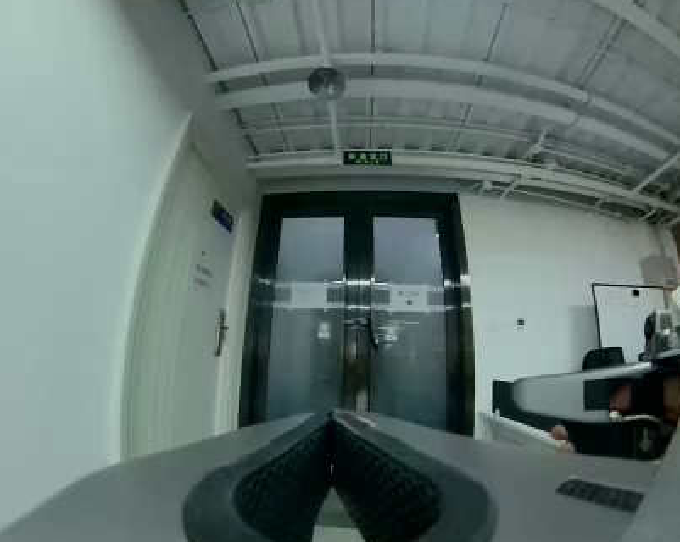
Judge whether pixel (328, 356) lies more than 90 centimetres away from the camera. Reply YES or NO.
YES
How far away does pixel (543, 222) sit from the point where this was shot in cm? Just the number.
219
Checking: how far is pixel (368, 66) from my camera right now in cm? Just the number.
143
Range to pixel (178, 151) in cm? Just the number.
114
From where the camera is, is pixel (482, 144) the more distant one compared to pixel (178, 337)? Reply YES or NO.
YES
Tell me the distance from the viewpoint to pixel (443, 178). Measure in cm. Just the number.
237
